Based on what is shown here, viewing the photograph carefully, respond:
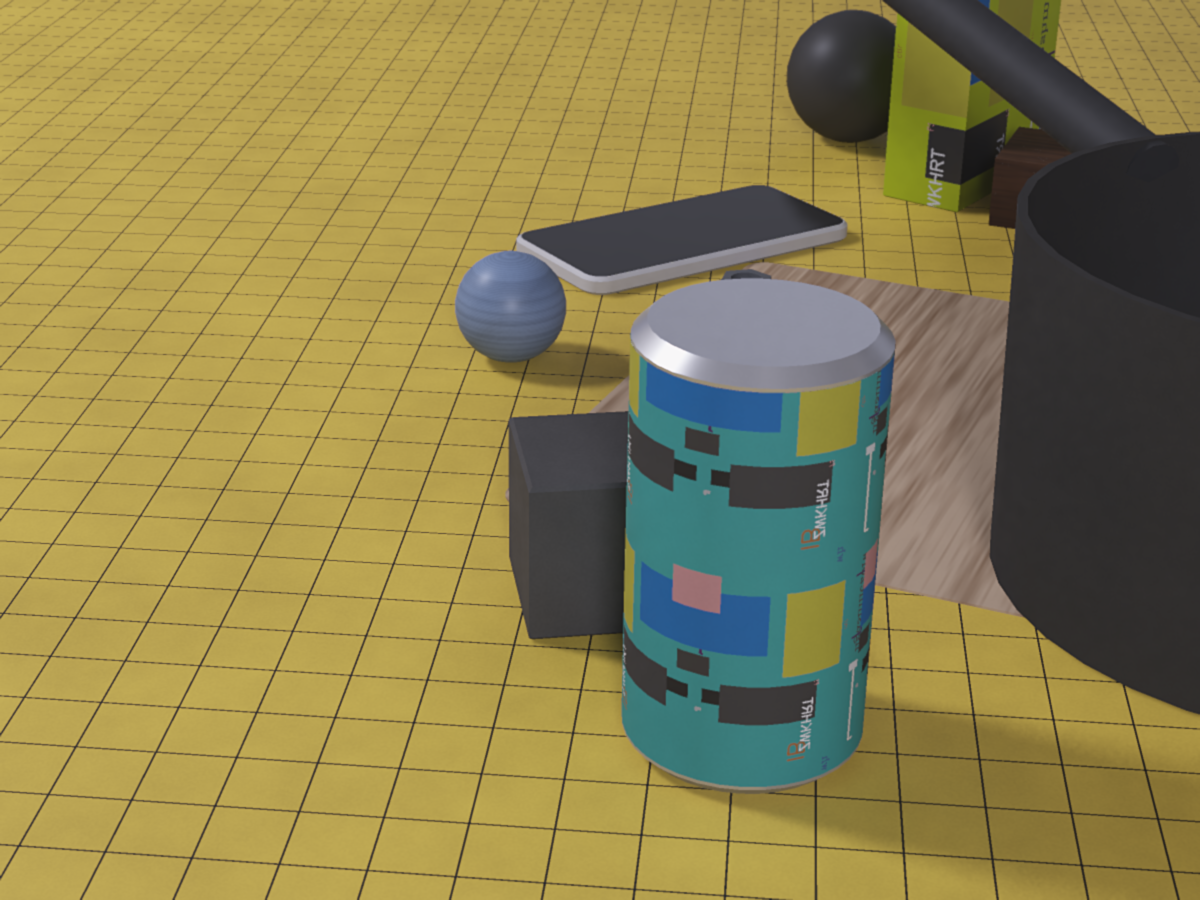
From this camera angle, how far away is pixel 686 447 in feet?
1.623

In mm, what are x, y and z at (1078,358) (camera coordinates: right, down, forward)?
(133, -25, 567)

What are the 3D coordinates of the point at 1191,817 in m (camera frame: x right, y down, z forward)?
(0.153, 0.095, 0.530)

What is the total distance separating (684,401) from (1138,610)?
165 mm

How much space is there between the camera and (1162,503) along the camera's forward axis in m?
0.555

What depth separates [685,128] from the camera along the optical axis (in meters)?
1.073

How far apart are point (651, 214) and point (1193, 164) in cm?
29.8

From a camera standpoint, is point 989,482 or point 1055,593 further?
point 989,482

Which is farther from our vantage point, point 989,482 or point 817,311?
point 989,482

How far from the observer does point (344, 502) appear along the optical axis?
68.2 cm

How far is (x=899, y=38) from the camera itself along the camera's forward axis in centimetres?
94.3

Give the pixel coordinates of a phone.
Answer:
[681,238]

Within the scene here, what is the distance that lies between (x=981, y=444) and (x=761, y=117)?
0.408m

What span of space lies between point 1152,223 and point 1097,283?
0.484 feet

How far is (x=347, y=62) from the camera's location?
1181mm

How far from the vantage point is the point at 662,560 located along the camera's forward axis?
0.513 metres

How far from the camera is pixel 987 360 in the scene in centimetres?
79.8

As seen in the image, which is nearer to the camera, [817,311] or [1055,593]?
[817,311]
